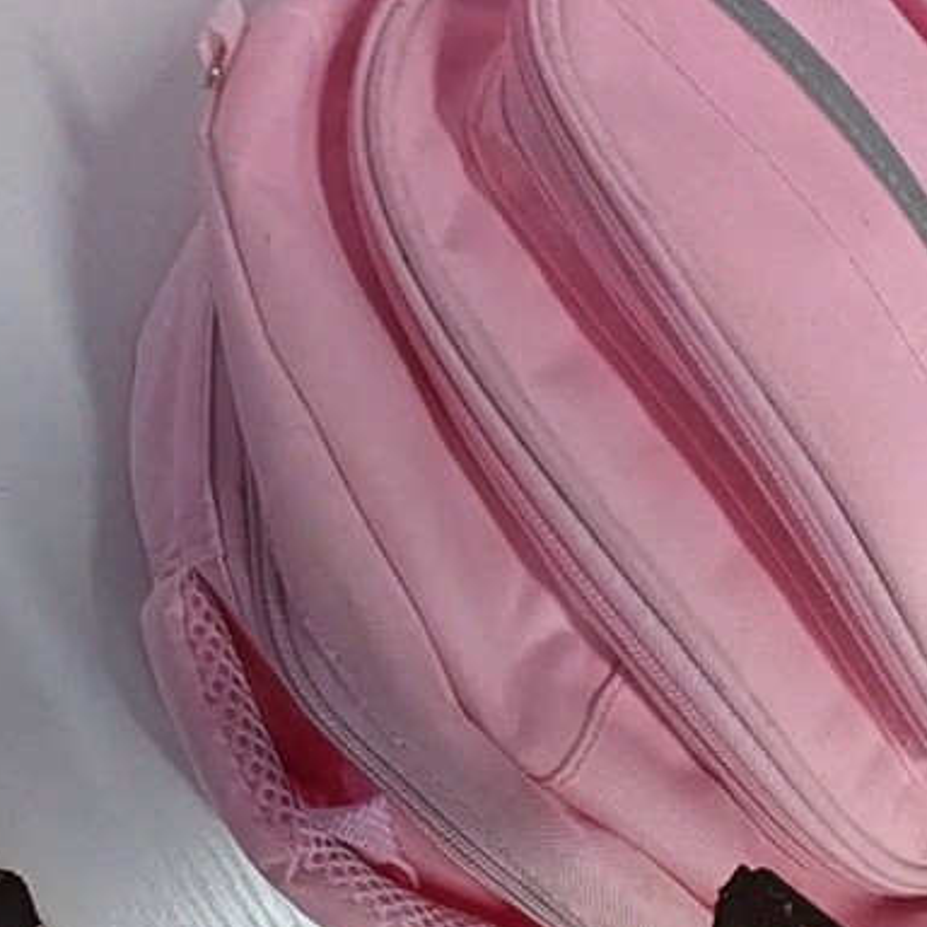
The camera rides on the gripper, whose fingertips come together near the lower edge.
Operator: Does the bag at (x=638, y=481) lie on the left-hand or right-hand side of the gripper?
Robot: right
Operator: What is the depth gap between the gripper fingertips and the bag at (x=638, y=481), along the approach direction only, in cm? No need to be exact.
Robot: 5 cm
